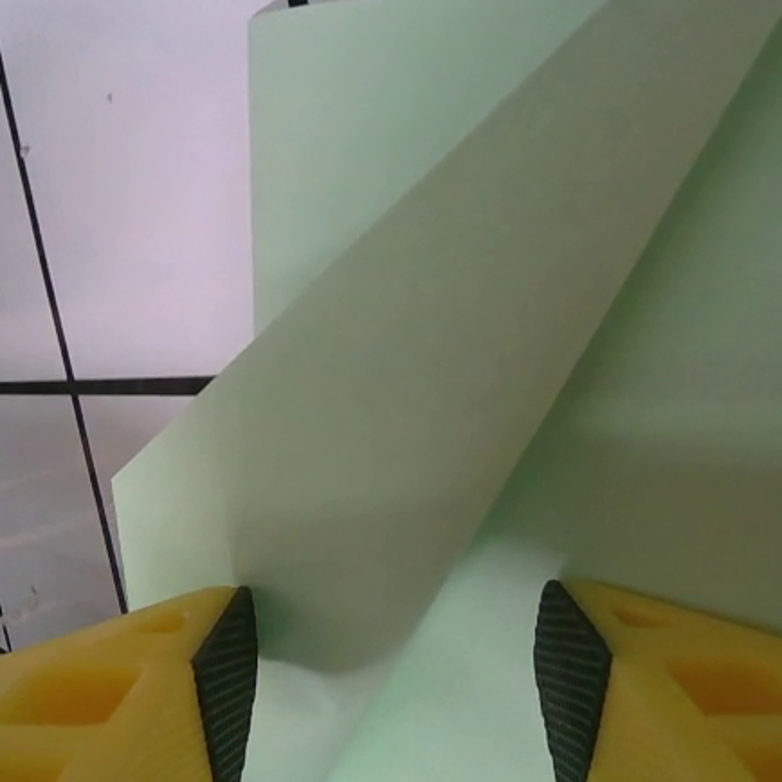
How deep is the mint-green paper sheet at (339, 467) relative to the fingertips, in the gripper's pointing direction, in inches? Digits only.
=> 0.4
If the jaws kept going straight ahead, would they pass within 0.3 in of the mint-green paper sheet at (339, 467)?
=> no
